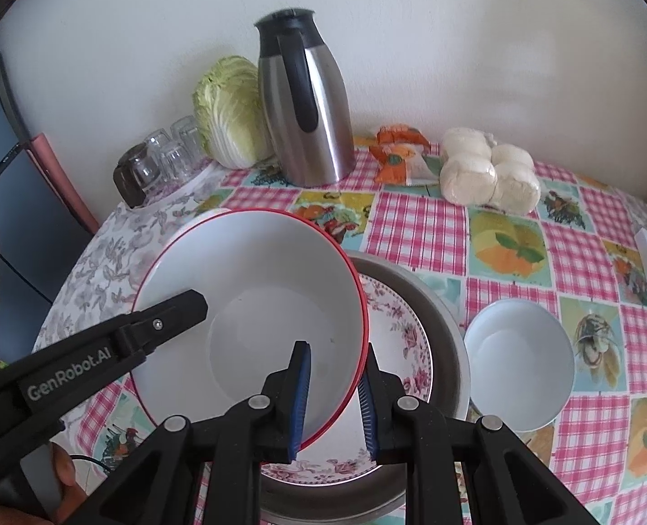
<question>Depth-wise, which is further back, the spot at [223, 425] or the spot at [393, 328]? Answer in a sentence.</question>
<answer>The spot at [393, 328] is the farther one.</answer>
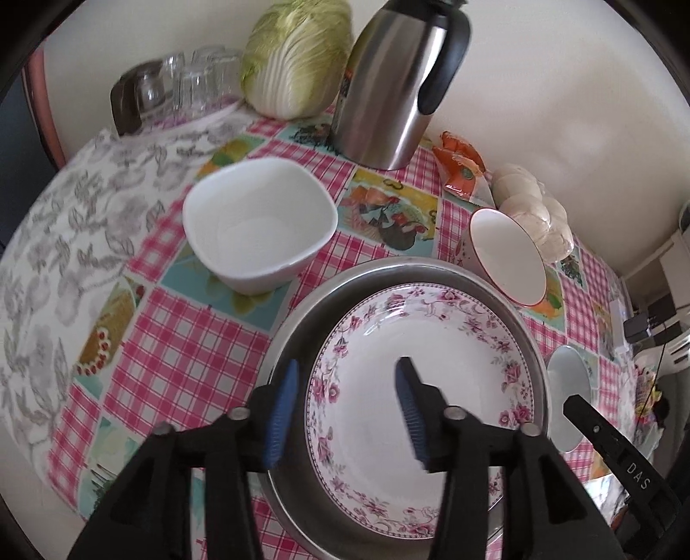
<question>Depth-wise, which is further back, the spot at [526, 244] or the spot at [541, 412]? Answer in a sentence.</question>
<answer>The spot at [526, 244] is the farther one.</answer>
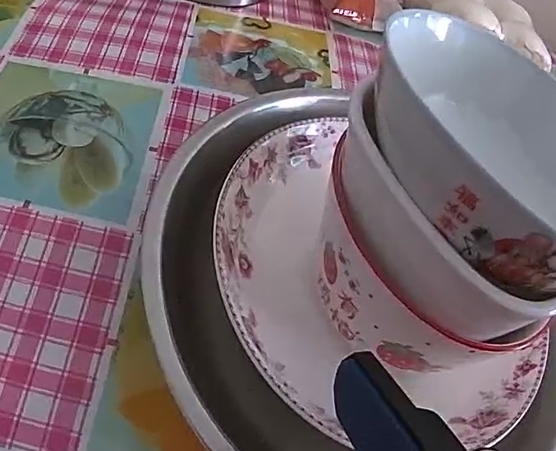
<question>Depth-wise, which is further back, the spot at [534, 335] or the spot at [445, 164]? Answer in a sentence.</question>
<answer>The spot at [534, 335] is the farther one.</answer>
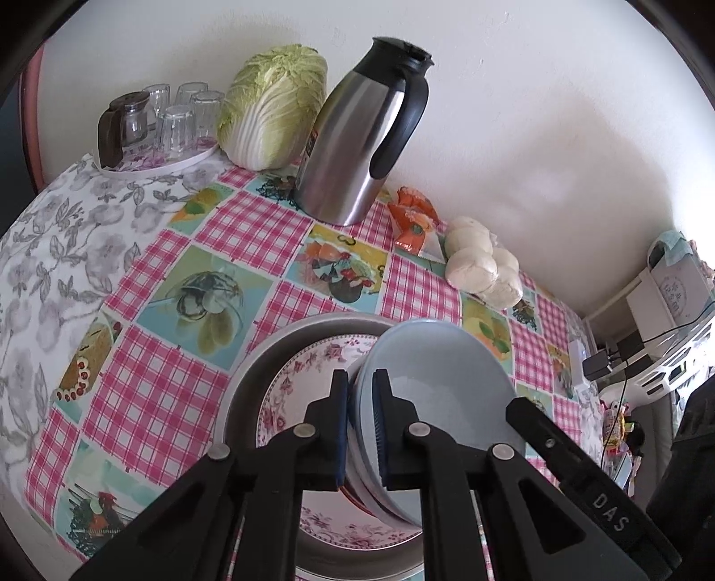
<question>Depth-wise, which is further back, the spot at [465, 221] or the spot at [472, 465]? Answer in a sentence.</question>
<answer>The spot at [465, 221] is the farther one.</answer>
